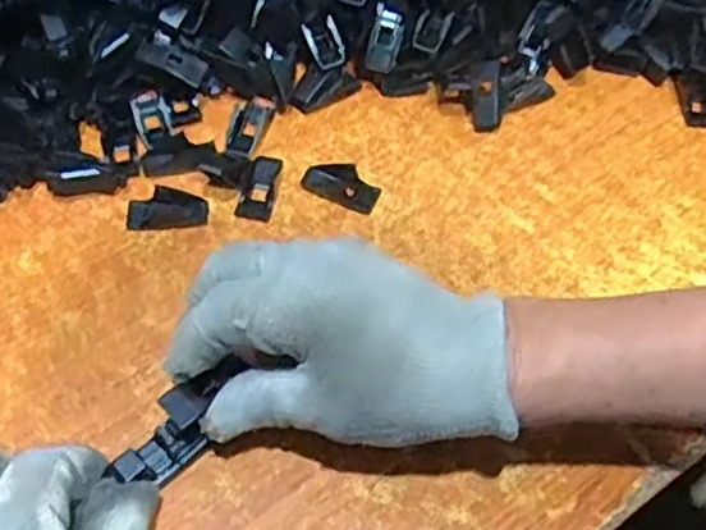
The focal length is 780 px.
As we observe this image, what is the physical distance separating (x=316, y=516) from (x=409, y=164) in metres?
0.202

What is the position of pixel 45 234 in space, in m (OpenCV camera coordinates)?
(-0.159, -0.015, 0.402)

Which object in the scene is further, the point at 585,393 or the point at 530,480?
the point at 530,480

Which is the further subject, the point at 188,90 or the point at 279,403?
the point at 188,90

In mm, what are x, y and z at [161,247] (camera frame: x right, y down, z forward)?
(-98, -9, 398)

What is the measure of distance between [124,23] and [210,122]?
75 mm

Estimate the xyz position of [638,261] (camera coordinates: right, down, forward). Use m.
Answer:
(0.148, -0.002, 0.404)

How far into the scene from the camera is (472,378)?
28.3 cm

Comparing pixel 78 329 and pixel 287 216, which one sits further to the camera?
pixel 287 216

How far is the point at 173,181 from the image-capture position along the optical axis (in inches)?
16.69

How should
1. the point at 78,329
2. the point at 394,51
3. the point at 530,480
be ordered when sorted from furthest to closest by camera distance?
1. the point at 394,51
2. the point at 78,329
3. the point at 530,480

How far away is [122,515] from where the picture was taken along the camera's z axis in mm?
294

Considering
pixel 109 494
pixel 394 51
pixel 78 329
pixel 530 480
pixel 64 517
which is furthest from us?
pixel 394 51

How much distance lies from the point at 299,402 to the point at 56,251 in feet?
0.568

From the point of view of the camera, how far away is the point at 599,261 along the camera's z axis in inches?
15.92

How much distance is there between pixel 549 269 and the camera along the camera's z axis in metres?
0.397

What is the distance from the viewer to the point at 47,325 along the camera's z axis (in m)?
0.371

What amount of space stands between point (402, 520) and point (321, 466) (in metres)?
0.040

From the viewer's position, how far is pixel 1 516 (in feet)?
0.832

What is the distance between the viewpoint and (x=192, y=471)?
0.331 meters

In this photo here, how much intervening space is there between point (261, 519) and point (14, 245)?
7.59 inches

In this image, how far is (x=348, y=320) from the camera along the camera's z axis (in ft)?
0.916

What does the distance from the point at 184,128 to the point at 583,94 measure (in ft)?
0.784
